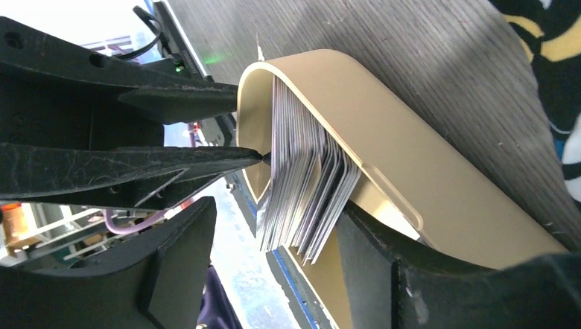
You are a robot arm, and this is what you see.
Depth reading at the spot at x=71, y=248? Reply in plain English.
364.3 centimeters.
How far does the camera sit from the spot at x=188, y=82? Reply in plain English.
Around 16.7 centimeters.
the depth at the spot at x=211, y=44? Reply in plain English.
Close to 29.2 centimeters.
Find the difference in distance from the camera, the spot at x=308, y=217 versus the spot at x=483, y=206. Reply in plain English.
It's 4.6 centimeters farther away.
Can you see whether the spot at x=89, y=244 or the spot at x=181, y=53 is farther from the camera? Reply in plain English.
The more distant is the spot at x=89, y=244.
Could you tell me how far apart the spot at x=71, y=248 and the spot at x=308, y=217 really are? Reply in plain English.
I'd say 443.8 centimeters.
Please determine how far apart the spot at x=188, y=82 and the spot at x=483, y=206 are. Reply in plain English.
Straight line: 14.2 centimeters.
